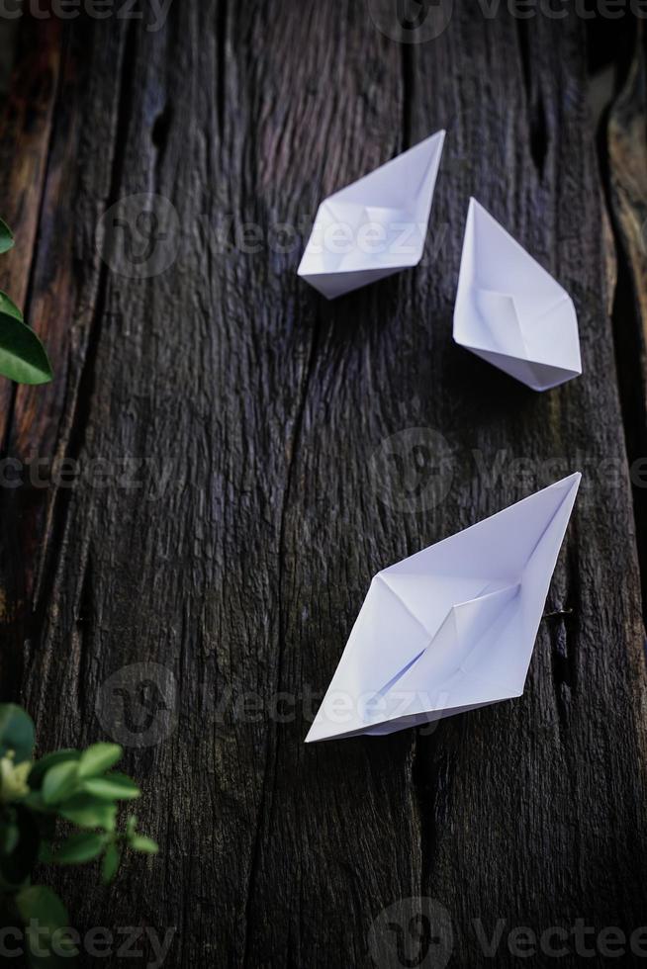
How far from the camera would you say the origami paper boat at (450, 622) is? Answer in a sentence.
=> Measured from the camera, the origami paper boat at (450, 622) is 16.5 inches away.
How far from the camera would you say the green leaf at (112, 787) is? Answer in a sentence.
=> Measured from the camera, the green leaf at (112, 787) is 13.7 inches away.
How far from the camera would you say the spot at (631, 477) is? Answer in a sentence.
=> Measured from the camera, the spot at (631, 477) is 19.4 inches away.
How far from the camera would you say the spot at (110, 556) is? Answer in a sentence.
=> Measured from the camera, the spot at (110, 556) is 18.7 inches away.
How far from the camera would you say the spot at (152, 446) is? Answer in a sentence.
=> Measured from the camera, the spot at (152, 446) is 19.5 inches away.
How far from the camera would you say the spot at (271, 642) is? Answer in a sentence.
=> Measured from the camera, the spot at (271, 642) is 18.0 inches away.
